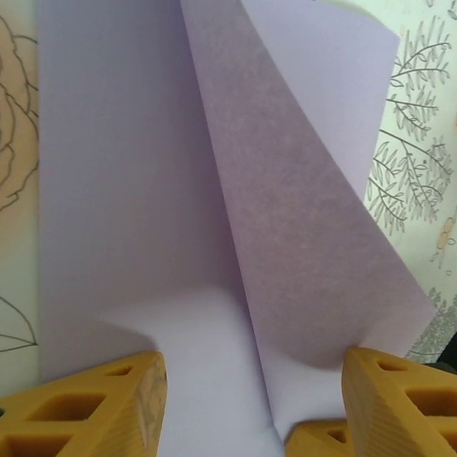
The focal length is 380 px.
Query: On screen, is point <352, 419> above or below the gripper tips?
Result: Point <352, 419> appears below the gripper tips in the image.
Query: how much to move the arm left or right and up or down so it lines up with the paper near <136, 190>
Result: Aiming the tool tip at the paper near <136, 190> without moving forward requires 1.0in to the left and 1.8in up.
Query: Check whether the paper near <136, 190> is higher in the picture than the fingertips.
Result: Yes.
